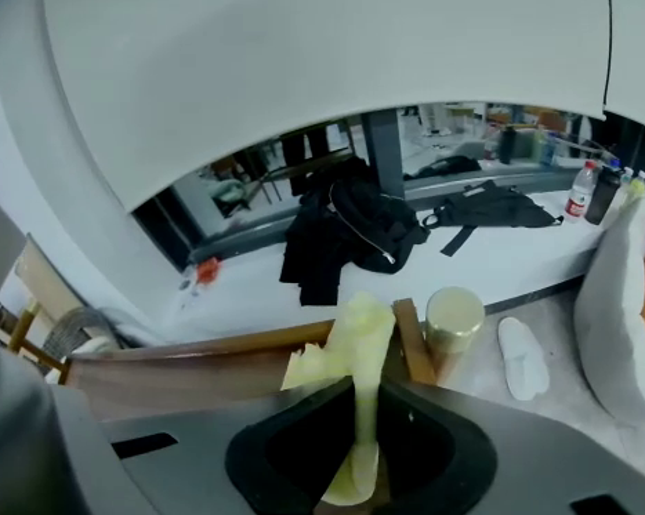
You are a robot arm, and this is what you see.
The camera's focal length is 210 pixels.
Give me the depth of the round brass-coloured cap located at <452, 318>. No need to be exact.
Around 0.07 m.

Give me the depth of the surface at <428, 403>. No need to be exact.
Around 0.06 m.

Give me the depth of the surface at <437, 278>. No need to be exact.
Around 0.48 m.

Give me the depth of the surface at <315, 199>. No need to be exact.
Around 0.63 m.

